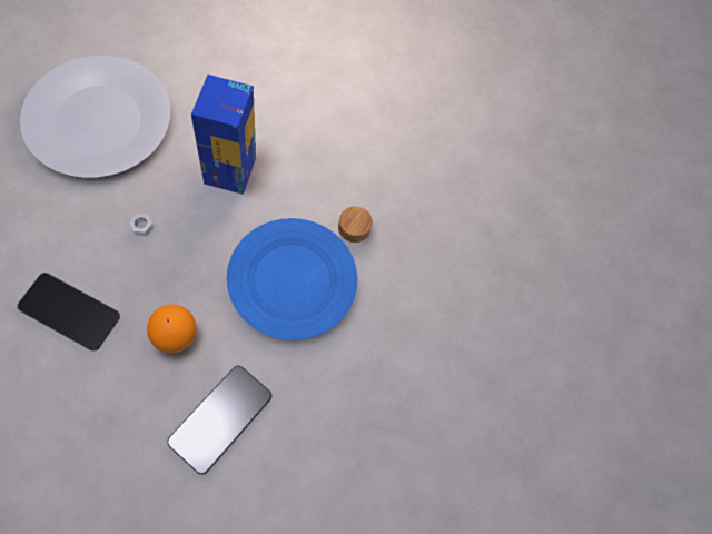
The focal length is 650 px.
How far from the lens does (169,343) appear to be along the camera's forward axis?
0.935 metres

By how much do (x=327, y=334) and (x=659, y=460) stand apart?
53.8 cm

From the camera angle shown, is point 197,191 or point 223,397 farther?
point 197,191

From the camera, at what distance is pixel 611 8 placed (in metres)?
1.372

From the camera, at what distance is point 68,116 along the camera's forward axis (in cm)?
111.9

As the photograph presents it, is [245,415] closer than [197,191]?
Yes

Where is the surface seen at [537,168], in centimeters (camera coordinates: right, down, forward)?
(32.7, -17.8, 119.7)

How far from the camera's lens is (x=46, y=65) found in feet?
3.801

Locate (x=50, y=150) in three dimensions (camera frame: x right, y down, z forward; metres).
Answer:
(-0.521, -0.198, 1.079)

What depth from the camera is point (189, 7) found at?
1248mm

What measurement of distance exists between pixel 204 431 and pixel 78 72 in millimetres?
684

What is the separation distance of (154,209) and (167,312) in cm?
21.8

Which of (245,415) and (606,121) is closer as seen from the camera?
(245,415)

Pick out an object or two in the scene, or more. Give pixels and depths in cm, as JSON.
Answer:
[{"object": "plate", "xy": [95, 116], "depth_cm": 112.5}, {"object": "phone", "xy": [69, 312], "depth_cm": 98.2}]

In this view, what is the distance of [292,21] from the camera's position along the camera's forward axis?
4.143ft

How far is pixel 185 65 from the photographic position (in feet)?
3.918

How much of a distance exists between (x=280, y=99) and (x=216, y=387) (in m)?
0.543

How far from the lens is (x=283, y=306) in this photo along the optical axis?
1.033 m
